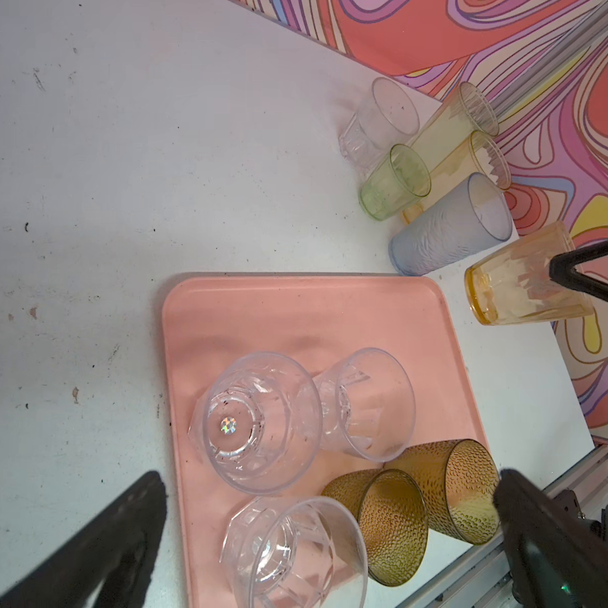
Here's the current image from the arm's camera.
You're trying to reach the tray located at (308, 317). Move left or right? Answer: left
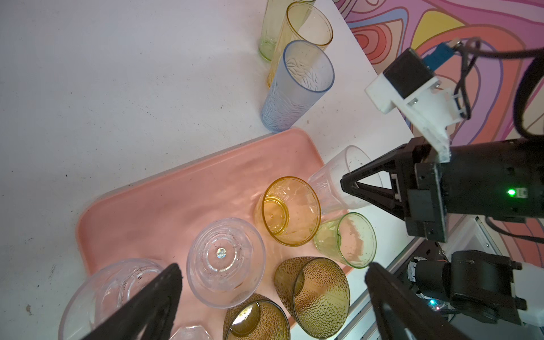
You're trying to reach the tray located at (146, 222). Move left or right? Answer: left
